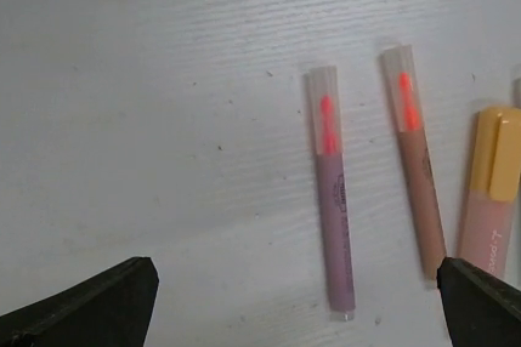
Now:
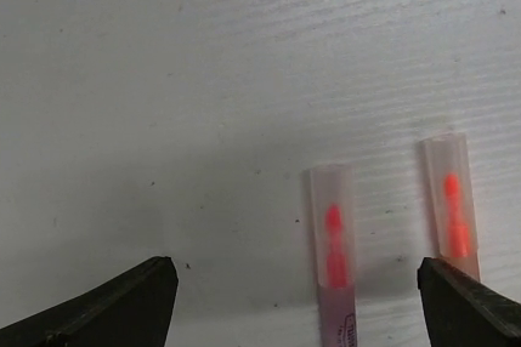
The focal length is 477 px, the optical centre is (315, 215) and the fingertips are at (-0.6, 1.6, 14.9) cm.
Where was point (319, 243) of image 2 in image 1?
[315, 125]
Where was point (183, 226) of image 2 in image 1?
[216, 115]
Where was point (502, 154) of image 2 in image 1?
[434, 64]
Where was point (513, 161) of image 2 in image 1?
[442, 69]
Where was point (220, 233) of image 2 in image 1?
[243, 120]
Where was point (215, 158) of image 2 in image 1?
[240, 65]
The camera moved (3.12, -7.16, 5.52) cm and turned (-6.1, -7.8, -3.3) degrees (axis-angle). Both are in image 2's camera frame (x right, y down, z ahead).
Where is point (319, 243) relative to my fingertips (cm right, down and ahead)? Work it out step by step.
Same point in image 1: (315, 125)
Lens distortion: small
With the camera's turn undone = (315, 125) rotated by (6.1, 7.8, 3.3) degrees = (388, 72)
Shift in y = 72 − 243 = -171 px
Pixels from centre = 72 − 215 = -143 px
Depth = (focal length × move down − pixels from centre × move ahead) ÷ shift = (477 × (-7.16) − (-143) × 5.52) ÷ (-171) = (-3415.32 − (-789.36)) ÷ (-171) = -2625.96 ÷ (-171) = 15.4 cm
Right of the camera = (x − centre x) × depth ÷ focal length = (319 − 315) × 15.4 ÷ 477 = 0.1 cm
Down from the camera = (y − centre y) × depth ÷ focal length = (243 − 215) × 15.4 ÷ 477 = 0.9 cm
Offset = (right, down, depth) − fingertips = (0.1, 0.9, 15.4) − (-0.6, 1.6, 14.9) = (0.7, -0.7, 0.5) cm
Would the fingertips close on that exact spot? maybe
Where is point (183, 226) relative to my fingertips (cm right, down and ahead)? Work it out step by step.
Same point in image 1: (216, 115)
Lens distortion: small
With the camera's turn undone = (216, 115) rotated by (6.1, 7.8, 3.3) degrees = (288, 59)
Shift in y = 59 − 226 = -167 px
Pixels from centre = 59 − 215 = -156 px
Depth = (focal length × move down − pixels from centre × move ahead) ÷ shift = (477 × (-7.16) − (-156) × 5.52) ÷ (-167) = (-3415.32 − (-861.12)) ÷ (-167) = -2554.2 ÷ (-167) = 15.3 cm
Right of the camera = (x − centre x) × depth ÷ focal length = (183 − 315) × 15.3 ÷ 477 = -4.2 cm
Down from the camera = (y − centre y) × depth ÷ focal length = (226 − 215) × 15.3 ÷ 477 = 0.4 cm
Offset = (right, down, depth) − fingertips = (-4.2, 0.4, 15.3) − (-0.6, 1.6, 14.9) = (-3.6, -1.2, 0.4) cm
Would the fingertips close on that exact spot? maybe
